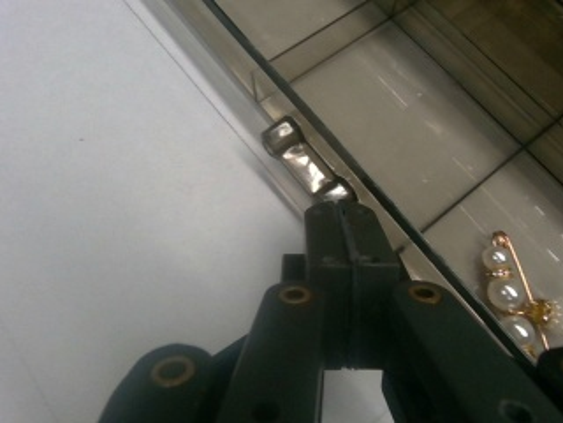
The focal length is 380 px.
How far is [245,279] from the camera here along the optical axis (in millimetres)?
121

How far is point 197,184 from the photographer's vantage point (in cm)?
13.1

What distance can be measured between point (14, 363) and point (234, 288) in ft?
0.214

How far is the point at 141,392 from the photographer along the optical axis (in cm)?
5.2

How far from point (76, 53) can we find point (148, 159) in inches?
2.16

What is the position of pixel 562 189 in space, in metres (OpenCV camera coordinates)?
(0.100, -0.008, 0.130)

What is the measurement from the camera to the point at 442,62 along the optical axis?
0.146 metres

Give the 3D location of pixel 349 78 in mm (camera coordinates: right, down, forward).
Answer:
(26, -51, 145)

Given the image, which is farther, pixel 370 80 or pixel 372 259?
pixel 370 80

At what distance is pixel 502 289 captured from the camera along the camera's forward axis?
11.9 centimetres

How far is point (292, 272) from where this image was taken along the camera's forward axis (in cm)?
8.5

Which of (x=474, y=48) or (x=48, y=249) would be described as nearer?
(x=48, y=249)

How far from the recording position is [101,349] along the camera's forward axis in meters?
0.114

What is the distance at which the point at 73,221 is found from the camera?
12.7cm

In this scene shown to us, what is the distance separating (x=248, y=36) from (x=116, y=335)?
0.385 ft

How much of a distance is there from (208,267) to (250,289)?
15 millimetres

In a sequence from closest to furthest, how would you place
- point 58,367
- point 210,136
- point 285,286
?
point 285,286
point 58,367
point 210,136
